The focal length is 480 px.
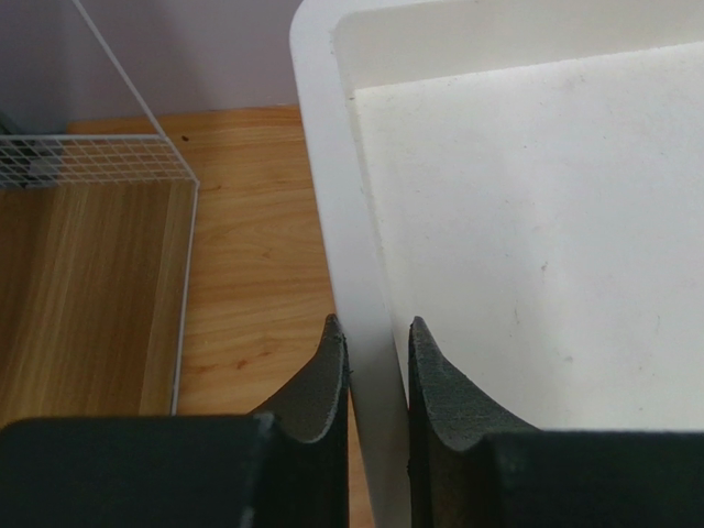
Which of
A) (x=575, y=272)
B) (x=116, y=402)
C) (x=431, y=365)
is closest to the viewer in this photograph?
(x=431, y=365)

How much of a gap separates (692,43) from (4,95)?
0.552 m

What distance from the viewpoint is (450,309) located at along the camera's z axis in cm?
16.9

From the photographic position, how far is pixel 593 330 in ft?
0.542

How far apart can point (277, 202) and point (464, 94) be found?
0.292 metres

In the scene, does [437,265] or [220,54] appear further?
[220,54]

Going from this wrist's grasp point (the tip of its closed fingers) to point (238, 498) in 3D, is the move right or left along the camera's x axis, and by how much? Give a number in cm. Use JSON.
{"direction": "left", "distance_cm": 1.8}

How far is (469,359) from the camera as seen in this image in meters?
0.164

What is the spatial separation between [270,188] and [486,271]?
32.9cm

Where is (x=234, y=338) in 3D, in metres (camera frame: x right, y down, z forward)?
(-0.098, 0.063, 0.410)

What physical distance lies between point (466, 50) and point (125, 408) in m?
0.354

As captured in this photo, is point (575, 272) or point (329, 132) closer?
point (329, 132)

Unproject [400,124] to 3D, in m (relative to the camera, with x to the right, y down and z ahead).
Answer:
(0.020, -0.055, 0.189)

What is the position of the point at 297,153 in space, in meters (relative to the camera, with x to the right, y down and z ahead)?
(-0.053, -0.110, 0.480)

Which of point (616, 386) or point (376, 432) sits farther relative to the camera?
point (616, 386)

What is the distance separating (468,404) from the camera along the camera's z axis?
80 mm

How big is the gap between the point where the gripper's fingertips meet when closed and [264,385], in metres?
0.270

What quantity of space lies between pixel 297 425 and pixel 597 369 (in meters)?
0.132

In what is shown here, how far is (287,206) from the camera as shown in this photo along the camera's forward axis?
45.7cm

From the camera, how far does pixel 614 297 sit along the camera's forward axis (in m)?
0.168

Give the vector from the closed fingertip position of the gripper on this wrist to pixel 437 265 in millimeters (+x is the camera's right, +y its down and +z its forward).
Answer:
(20, -19, 25)

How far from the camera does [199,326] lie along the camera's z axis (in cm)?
41.6

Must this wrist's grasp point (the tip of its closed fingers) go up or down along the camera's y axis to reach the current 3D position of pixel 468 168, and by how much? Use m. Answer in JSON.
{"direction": "up", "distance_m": 0.057}

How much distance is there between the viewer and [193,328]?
0.415 metres

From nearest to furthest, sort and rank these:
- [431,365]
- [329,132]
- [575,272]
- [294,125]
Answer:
[431,365]
[329,132]
[575,272]
[294,125]

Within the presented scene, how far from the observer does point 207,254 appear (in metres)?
0.442

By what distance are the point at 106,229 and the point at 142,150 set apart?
8.4 centimetres
